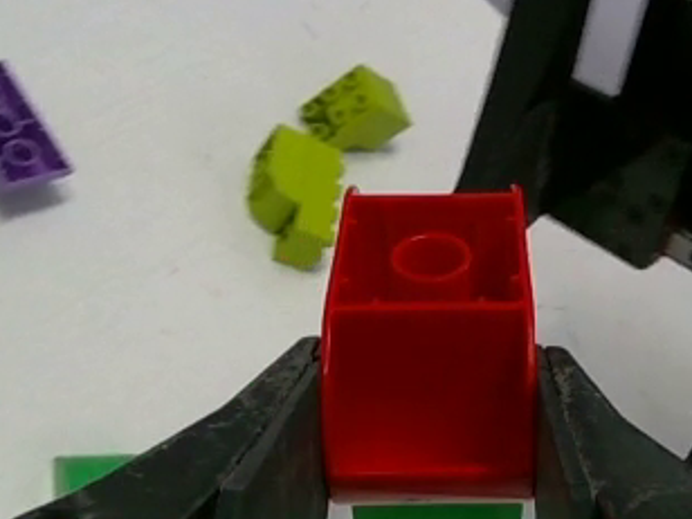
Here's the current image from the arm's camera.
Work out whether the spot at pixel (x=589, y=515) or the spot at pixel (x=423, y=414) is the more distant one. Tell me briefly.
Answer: It's the spot at pixel (x=423, y=414).
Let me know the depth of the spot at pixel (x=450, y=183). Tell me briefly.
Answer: That's 568 millimetres.
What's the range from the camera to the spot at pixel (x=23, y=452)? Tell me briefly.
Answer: Depth: 360 millimetres.
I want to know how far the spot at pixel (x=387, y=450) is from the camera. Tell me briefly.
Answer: 133 millimetres.
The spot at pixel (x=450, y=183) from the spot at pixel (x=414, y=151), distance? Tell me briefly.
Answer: 31 millimetres or so.
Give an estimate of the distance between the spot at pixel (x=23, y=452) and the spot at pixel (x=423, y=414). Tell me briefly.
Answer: Best guess: 270 millimetres.
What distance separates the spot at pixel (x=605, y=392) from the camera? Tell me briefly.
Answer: I'd estimate 535 millimetres.
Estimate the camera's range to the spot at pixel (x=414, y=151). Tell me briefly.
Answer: Close to 566 millimetres.
